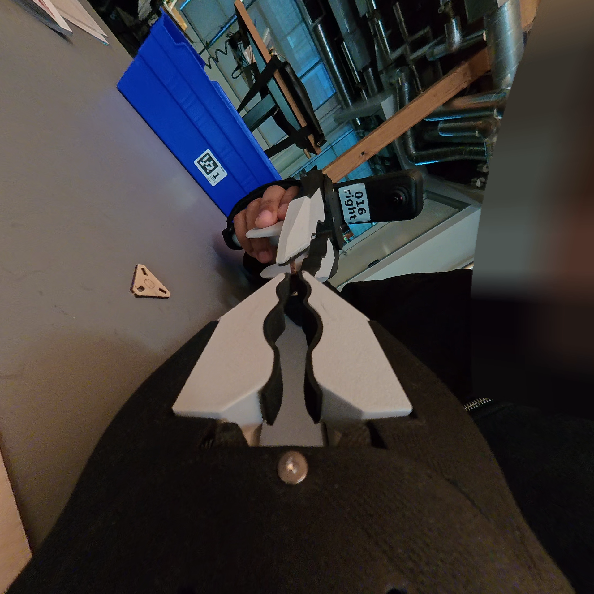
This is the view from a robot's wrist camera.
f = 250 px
Query: Checking: how far is the spot at (552, 439) from the spot at (306, 21) in cm?
Result: 690.3
Query: Give me the direct distance from the spot at (433, 206) to the spot at (298, 255). (in cm)
Result: 415.7
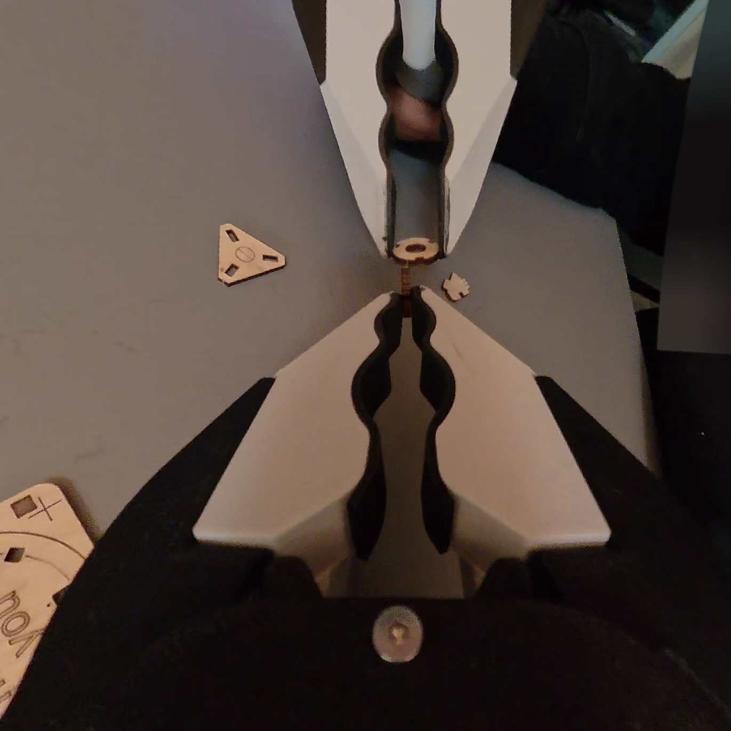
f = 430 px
Query: Checking: how far is the spot at (129, 444) from the spot at (81, 490) in cm?
Result: 1.6
Query: Give me the direct distance from the spot at (260, 661) to the spot at (693, 667). (in cm)
Result: 5.0
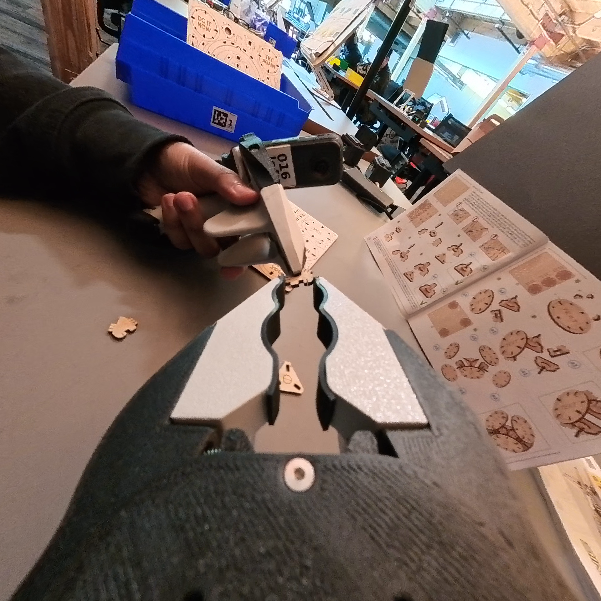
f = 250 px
Query: Checking: how far is the spot at (425, 179) from the spot at (304, 433) in cm?
Result: 264.4
Query: Give me the direct distance from the booklet at pixel (487, 325) to the bin at pixel (208, 88). (in cm)
Result: 51.2
